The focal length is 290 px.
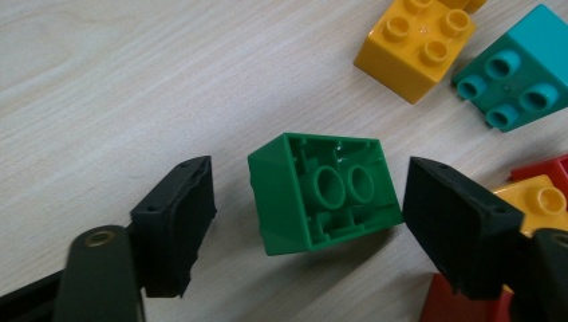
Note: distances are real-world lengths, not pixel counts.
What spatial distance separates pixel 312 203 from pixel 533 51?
3.54 inches

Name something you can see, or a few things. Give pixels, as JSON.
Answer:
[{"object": "green brick", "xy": [322, 195]}]

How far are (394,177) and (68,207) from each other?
12.4 centimetres

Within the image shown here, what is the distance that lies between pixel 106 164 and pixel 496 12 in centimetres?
18.4

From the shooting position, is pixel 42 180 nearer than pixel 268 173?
No

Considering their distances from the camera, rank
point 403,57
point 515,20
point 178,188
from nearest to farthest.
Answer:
1. point 178,188
2. point 403,57
3. point 515,20

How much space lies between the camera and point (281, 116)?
119 millimetres

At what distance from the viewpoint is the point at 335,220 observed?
0.080 meters

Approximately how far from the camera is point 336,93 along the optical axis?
0.122 meters

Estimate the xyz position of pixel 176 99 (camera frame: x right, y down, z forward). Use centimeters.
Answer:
(-4.4, -2.5, 11.9)

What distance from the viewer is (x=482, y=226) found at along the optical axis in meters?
0.062

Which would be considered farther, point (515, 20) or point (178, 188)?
point (515, 20)

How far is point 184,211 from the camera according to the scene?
0.227 ft

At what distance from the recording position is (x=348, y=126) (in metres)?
0.119

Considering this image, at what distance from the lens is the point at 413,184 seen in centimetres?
8.6

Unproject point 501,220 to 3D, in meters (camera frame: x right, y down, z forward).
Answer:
(0.046, 0.013, 0.061)

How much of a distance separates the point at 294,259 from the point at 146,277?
0.054 metres

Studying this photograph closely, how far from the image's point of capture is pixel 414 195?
86 millimetres
